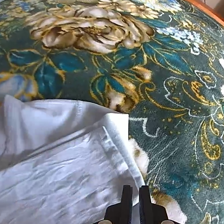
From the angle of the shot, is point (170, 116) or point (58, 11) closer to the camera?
point (170, 116)

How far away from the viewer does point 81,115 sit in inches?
7.58

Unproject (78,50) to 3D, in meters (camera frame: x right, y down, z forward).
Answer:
(-0.053, -0.095, 0.254)

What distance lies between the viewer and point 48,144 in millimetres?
165

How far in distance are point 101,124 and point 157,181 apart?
8.9 centimetres

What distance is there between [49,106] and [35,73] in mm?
68

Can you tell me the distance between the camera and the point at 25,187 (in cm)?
13.9

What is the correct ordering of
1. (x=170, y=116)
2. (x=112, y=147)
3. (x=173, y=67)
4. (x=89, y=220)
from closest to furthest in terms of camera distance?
(x=89, y=220) → (x=112, y=147) → (x=170, y=116) → (x=173, y=67)

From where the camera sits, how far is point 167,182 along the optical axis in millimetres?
183

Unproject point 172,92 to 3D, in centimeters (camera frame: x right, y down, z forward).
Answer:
(8.8, -3.0, 25.1)

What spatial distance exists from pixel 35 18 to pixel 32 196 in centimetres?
30.8

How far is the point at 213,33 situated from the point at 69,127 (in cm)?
49.7

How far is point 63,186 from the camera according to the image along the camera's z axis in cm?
14.7

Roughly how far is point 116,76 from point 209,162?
0.178 m

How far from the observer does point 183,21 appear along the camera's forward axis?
1.343 feet

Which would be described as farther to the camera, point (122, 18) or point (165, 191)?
point (122, 18)

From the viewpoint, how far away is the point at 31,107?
17.5 centimetres

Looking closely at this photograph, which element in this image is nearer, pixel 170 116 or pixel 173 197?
pixel 173 197

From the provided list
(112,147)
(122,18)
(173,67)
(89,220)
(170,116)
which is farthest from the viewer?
(122,18)

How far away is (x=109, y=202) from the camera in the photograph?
14.5 cm

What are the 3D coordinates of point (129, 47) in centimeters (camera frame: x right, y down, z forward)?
(2.7, -11.1, 28.5)

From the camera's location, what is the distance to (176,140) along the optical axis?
21.2 centimetres

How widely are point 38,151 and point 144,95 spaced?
0.499 feet
